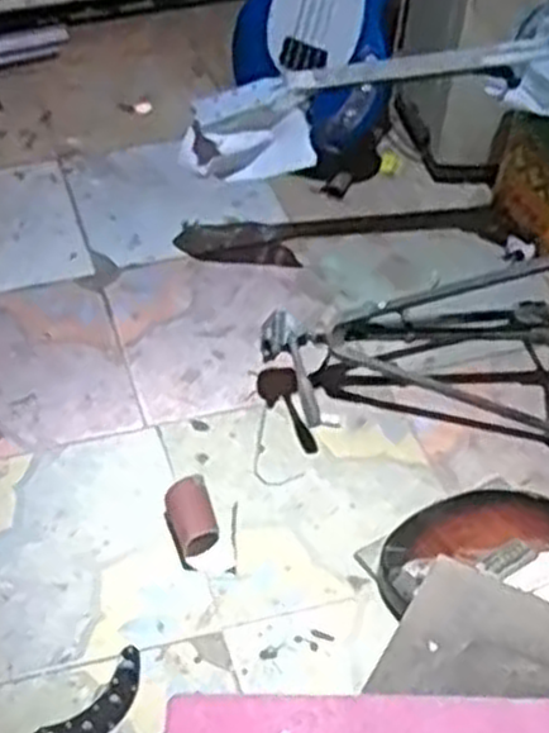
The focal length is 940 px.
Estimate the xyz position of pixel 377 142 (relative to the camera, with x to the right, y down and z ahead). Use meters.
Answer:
(0.203, -0.437, 2.044)

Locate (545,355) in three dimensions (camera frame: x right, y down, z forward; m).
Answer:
(0.431, -0.008, 1.573)

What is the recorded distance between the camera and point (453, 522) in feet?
4.377

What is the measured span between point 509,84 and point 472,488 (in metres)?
0.643

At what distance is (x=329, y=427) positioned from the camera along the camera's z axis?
59.29 inches

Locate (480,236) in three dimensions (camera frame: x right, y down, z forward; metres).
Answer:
(0.375, -0.227, 1.850)

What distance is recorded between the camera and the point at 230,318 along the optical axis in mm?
1714

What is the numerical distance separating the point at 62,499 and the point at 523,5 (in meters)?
1.148

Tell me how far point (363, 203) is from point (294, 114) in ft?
1.275

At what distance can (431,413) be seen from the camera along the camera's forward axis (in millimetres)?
1549

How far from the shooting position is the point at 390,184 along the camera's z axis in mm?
1979

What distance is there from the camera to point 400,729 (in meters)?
0.742

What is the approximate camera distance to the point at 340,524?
4.555ft

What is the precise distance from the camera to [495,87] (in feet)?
5.347

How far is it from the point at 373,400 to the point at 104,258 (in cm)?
60.2

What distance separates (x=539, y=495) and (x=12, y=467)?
2.614 ft

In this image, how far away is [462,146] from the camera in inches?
76.20

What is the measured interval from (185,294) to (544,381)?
0.642 m
